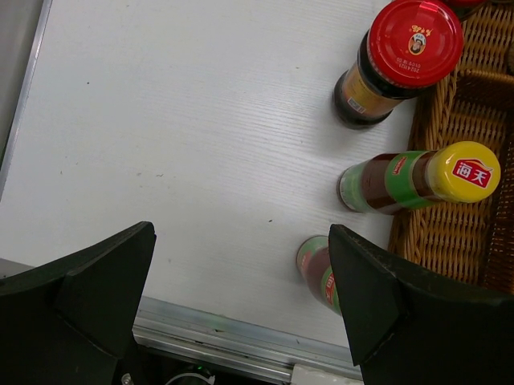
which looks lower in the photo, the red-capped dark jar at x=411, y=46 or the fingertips The fingertips.
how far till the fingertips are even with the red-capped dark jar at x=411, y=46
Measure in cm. 13.9 cm.
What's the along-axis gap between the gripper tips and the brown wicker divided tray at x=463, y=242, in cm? 9.5 cm.
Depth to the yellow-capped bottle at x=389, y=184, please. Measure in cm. 21.7 cm.
